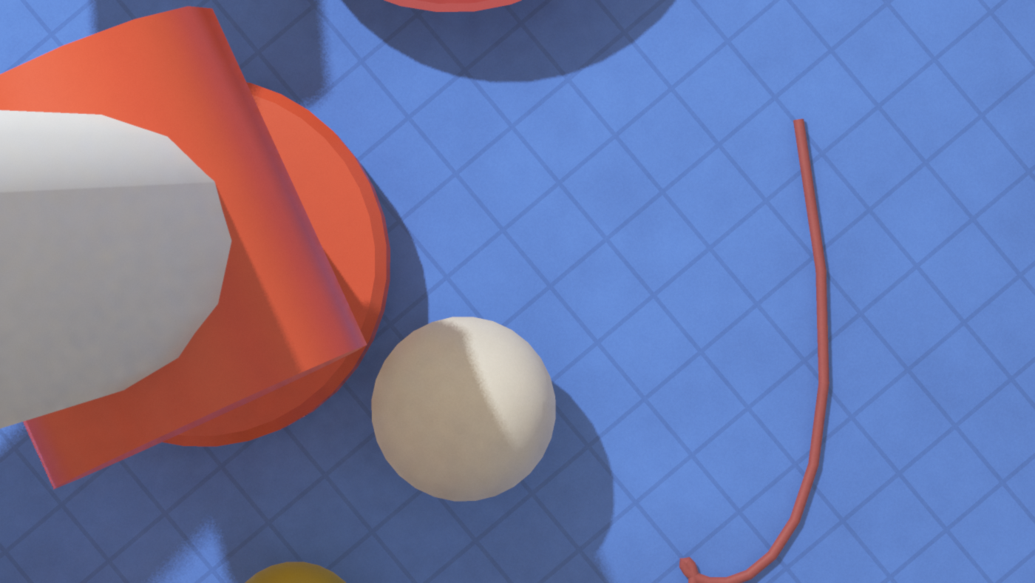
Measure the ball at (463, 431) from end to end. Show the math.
Real span ≈ 6.5 cm
Edges: (463, 317), (463, 500)
Span in pixels = 500 − 317 = 183 px
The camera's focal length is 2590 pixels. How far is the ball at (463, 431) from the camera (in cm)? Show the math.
Distance = focal length × real span ÷ span in pixels = 2590 × 6.5 ÷ 183 = 92.0 cm
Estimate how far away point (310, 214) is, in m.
0.93
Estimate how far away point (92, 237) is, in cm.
61.0
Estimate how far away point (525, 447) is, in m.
0.91
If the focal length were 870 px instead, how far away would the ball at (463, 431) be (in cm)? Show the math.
Distance = focal length × real span ÷ span in pixels = 870 × 6.5 ÷ 183 = 30.9 cm
